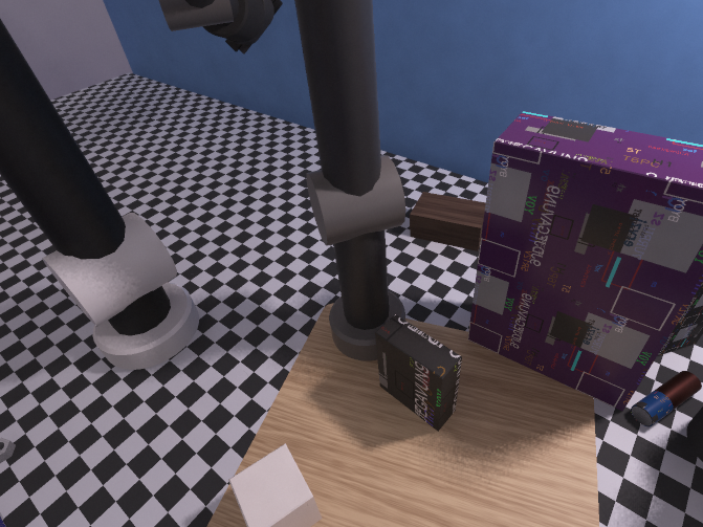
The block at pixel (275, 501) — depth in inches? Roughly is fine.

about 13 inches

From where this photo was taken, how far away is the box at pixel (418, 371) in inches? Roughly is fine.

about 15 inches

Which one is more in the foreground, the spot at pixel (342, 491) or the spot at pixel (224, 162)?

the spot at pixel (342, 491)

